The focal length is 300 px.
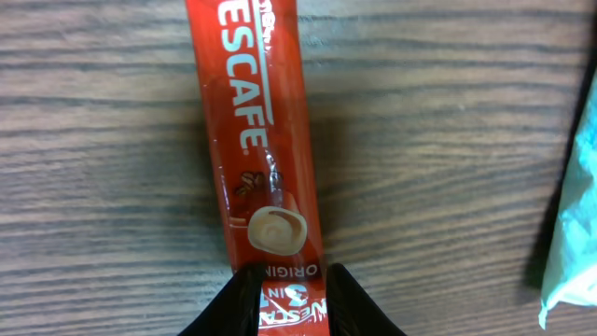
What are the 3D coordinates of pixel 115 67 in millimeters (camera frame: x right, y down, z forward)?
(-51, -28, 85)

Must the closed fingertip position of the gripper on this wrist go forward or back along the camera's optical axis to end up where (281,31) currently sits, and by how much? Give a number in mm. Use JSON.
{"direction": "back", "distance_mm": 19}

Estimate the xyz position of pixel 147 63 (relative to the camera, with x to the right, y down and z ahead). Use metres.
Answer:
(-0.042, -0.029, 0.085)

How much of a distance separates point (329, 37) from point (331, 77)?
11mm

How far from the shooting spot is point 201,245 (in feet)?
0.326

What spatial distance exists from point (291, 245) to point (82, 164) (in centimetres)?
6.8

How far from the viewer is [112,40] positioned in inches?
3.28

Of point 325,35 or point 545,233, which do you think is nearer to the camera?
point 325,35

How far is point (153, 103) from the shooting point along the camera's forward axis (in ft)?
0.289

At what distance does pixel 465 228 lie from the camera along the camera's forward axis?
0.104 m

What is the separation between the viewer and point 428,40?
0.089 metres

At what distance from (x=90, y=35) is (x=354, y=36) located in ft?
0.243

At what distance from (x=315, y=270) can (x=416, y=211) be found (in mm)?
40

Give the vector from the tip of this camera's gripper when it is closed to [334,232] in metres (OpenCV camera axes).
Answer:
(0.013, -0.013, 0.007)

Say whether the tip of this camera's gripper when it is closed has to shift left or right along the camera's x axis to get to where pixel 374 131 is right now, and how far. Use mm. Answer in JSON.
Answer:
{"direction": "right", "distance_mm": 25}

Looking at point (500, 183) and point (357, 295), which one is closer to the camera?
point (357, 295)

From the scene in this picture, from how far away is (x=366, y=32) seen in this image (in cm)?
8.7

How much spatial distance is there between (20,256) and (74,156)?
39 mm

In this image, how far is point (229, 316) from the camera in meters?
0.061

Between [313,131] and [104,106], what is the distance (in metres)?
0.062

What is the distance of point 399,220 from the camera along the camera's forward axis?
0.334 ft

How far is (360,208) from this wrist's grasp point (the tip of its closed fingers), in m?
0.031

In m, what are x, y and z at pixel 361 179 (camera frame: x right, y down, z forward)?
(0.021, 0.004, 0.098)

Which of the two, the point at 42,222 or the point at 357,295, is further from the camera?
the point at 42,222

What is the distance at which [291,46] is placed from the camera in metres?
0.078
